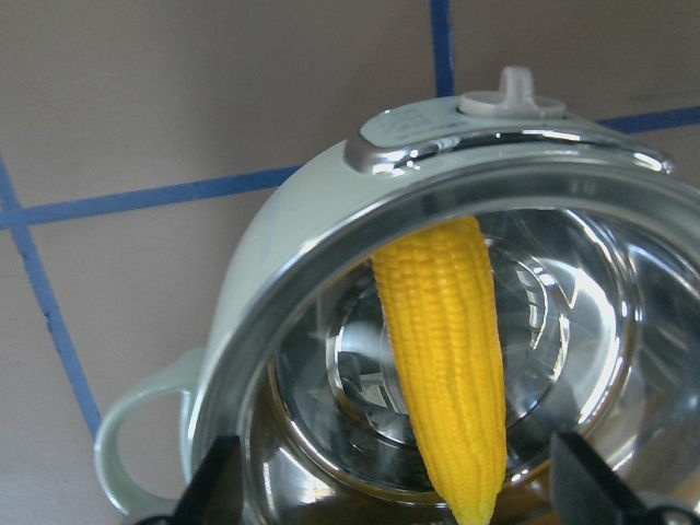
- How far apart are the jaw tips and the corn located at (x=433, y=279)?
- 6.6 cm.
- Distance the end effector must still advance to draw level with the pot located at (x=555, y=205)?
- 0.6 cm.
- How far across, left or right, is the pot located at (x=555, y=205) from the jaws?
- 5.1 cm right.
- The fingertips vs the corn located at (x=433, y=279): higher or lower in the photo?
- Lower.
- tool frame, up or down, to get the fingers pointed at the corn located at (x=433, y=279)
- Up.
